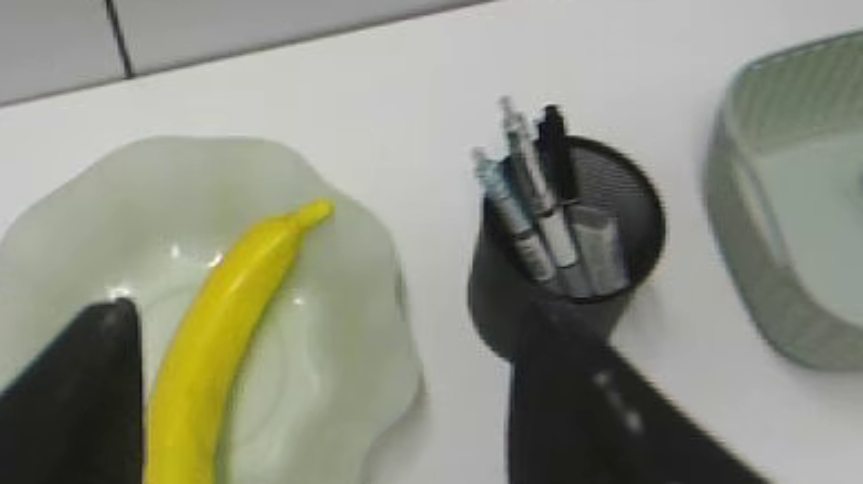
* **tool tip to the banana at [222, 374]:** 41.5 cm
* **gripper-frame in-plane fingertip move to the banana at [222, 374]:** 4.2 cm to the left, 24.0 cm down
